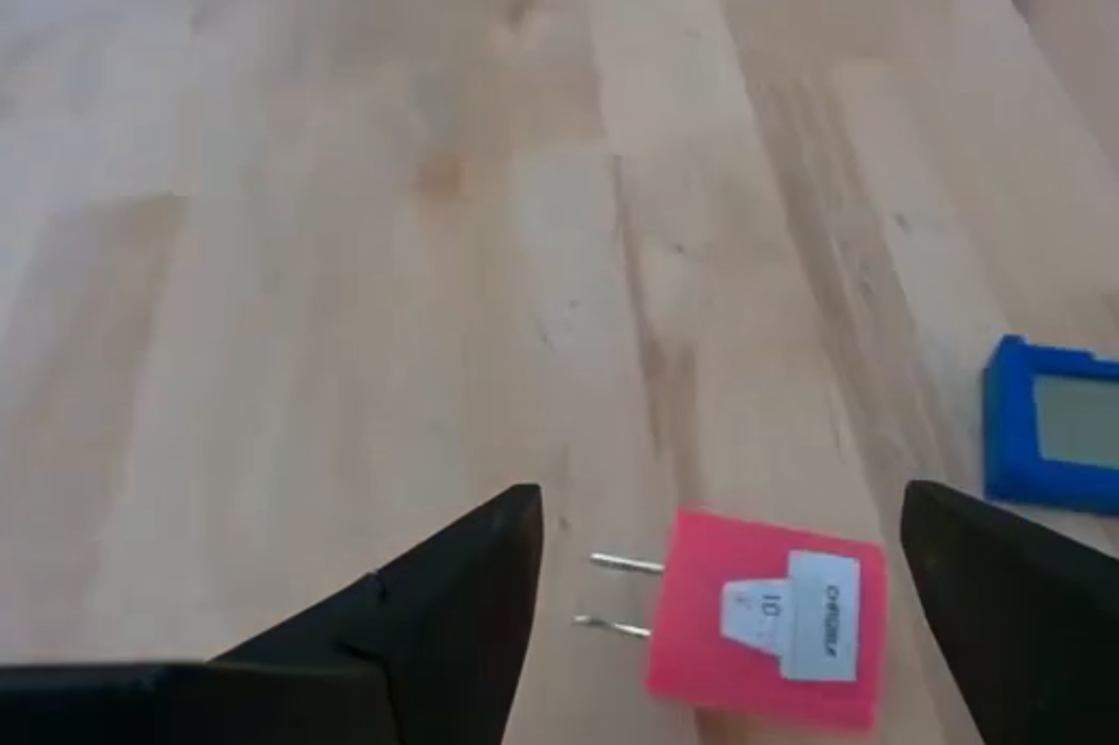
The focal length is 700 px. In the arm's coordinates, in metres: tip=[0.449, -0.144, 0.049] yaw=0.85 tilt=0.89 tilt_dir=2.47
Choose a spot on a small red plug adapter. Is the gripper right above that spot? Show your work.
Small red plug adapter: at (769, 621)
Going straight down, the gripper lands at: (719, 544)
Gap right in the picture ~ 0.008 m
Gap up in the picture ~ -0.013 m
Picture right, in the arm's axes = (cos(yaw), sin(yaw)) = (cos(0.85), sin(0.85)) = (0.660, 0.751)
Picture up, in the arm's axes = (-sin(yaw), cos(yaw)) = (-0.751, 0.660)
Move = gap right * picture right + gap up * picture up = 0.008 * (0.660, 0.751) + (-0.013) * (-0.751, 0.660) = (0.015, -0.003) m
Goal = tip + move = (0.449, -0.144) + (0.015, -0.003) = (0.464, -0.147) m
Distance to move = sqrt(0.015**2 + (-0.003)**2) = 0.015 m
Lined up (within 0.02 m)? 0.015 < 0.02, so yes
